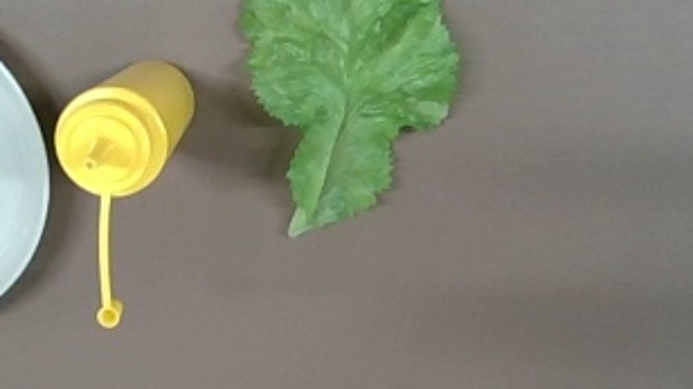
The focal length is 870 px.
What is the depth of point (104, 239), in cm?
37.9
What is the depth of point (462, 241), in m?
0.520
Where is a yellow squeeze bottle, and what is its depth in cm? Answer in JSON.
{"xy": [115, 136], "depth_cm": 35.7}
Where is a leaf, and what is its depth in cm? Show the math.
Pixel: (356, 55)
Edge pixels: (259, 100), (456, 52)
Span in pixels = √((456 - 259)² + (100 - 52)²) = 203 px
Real span ≈ 10.8 cm
Depth = focal length × real span / span in pixels = 870 × 10.8 / 203 = 46.3 cm
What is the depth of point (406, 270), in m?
0.527
